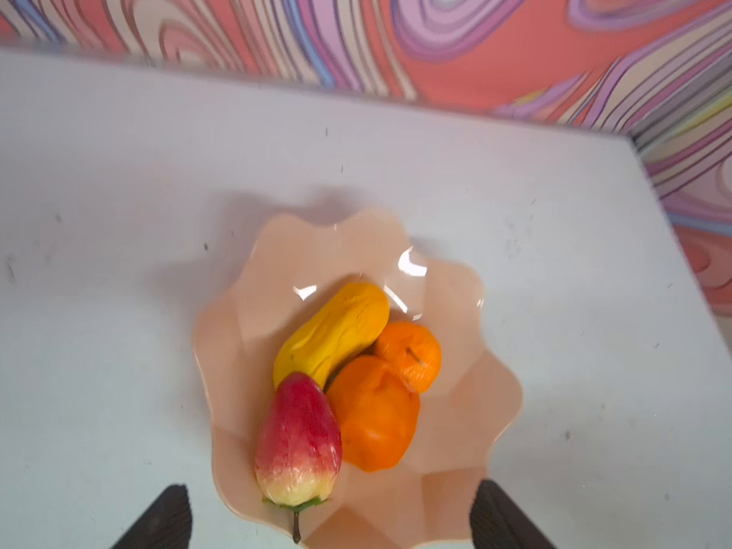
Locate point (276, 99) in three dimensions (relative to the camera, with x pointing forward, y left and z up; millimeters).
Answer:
(438, 102, 183)

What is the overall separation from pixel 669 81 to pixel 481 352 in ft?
1.82

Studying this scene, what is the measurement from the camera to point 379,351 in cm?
32.6

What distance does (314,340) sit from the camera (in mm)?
298

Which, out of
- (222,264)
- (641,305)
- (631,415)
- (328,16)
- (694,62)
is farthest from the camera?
(694,62)

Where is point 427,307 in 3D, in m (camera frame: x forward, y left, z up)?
(0.373, -0.055, -0.029)

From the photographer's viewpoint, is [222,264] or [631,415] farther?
[631,415]

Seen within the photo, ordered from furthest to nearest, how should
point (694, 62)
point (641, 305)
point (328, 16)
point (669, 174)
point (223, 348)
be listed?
point (669, 174) → point (694, 62) → point (641, 305) → point (328, 16) → point (223, 348)

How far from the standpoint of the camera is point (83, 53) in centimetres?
37.2

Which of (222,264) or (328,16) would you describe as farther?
(328,16)

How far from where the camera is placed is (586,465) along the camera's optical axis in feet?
1.36

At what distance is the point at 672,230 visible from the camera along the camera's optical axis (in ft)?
2.30

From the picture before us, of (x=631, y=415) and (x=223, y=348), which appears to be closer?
(x=223, y=348)

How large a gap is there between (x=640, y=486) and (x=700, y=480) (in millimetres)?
91

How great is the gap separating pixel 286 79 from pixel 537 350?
0.41 metres

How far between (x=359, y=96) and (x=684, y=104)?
52.2cm

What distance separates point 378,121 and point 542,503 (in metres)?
0.41

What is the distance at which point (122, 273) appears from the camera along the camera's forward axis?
0.995ft

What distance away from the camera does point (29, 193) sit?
0.30 metres

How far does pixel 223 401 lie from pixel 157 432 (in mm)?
64

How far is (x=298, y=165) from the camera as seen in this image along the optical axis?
0.41 m

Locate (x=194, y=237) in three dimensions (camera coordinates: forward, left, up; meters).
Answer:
(0.339, 0.154, 0.031)

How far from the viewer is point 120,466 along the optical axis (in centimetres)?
25.5
